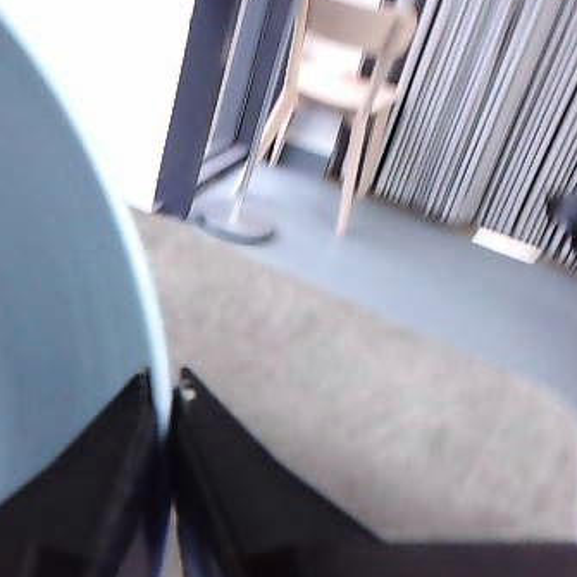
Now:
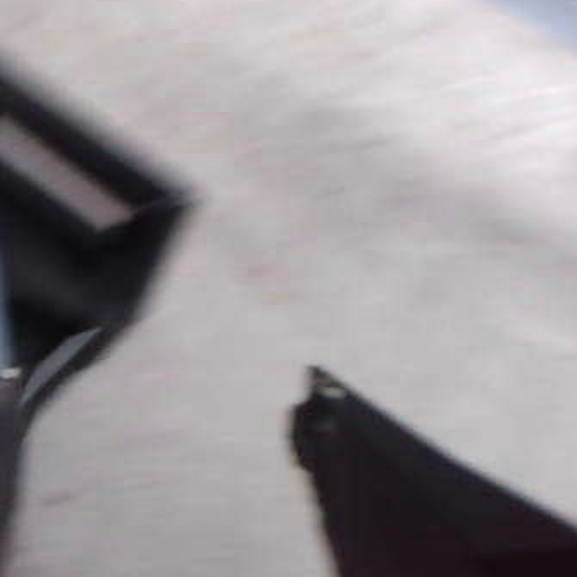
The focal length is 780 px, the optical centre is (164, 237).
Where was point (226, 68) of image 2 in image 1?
hidden
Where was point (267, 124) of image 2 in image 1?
hidden
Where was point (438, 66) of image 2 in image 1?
[303, 369]
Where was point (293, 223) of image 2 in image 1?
hidden
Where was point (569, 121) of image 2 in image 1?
[417, 404]
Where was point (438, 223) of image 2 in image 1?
hidden
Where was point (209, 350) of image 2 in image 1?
out of view
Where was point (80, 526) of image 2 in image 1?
out of view
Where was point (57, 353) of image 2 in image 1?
out of view
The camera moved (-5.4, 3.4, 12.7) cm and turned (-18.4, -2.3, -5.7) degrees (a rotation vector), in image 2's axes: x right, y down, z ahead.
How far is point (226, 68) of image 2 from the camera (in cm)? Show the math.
In image 1: hidden, so can't triangulate
Depth ≈ 53.2 cm
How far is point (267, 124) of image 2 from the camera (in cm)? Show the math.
In image 1: hidden, so can't triangulate
Depth ≈ 50.2 cm
